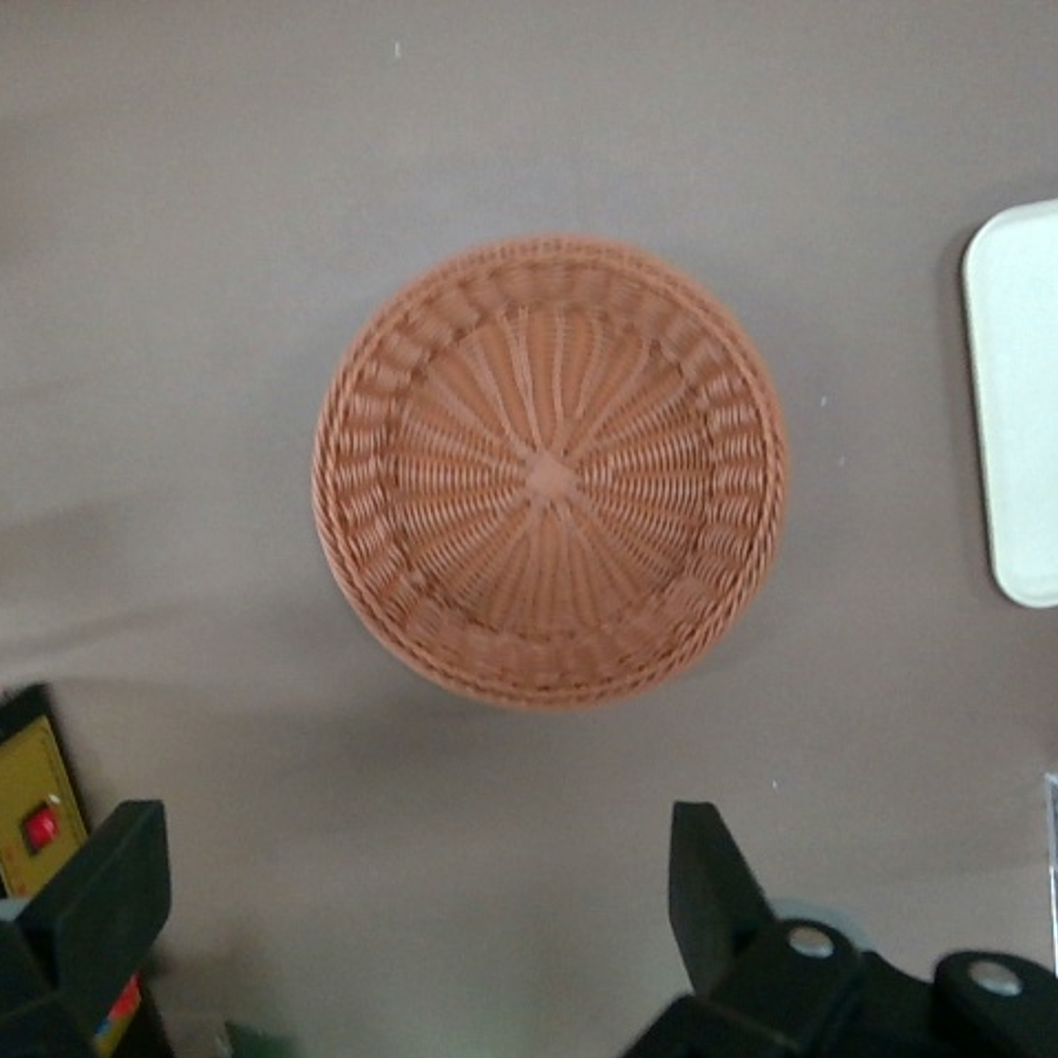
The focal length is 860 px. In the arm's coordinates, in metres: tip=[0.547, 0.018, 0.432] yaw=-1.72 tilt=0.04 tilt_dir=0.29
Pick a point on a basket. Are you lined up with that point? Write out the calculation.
Basket: at (551, 469)
Going straight down, the gripper lands at: (477, 536)
Offset right in the image ~ 0.050 m
Offset up in the image ~ 0.045 m
Image right, in the arm's axes = (cos(yaw), sin(yaw)) = (cos(-1.72), sin(-1.72)) = (-0.149, -0.989)
Image up, in the arm's axes = (-sin(yaw), cos(yaw)) = (0.989, -0.149)
Move = offset right * image right + offset up * image up = 0.050 * (-0.149, -0.989) + 0.045 * (0.989, -0.149) = (0.037, -0.056) m
New position = tip + move = (0.547, 0.018) + (0.037, -0.056) = (0.584, -0.038) m
Length of the move = sqrt(0.037**2 + (-0.056)**2) = 0.067 m
Lined up (within 0.02 m)? 0.067 >= 0.02, so no
